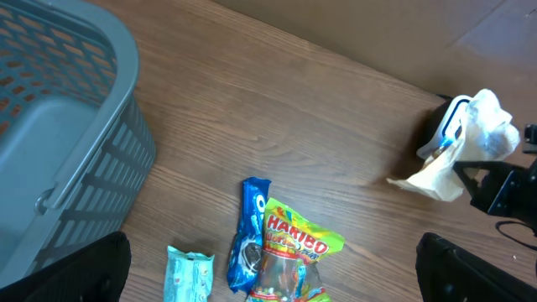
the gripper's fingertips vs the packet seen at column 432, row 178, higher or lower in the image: Lower.
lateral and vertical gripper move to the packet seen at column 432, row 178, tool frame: 26.5 cm to the right; 16.0 cm down.
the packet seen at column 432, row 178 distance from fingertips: 43.6 cm.
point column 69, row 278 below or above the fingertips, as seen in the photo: Below.
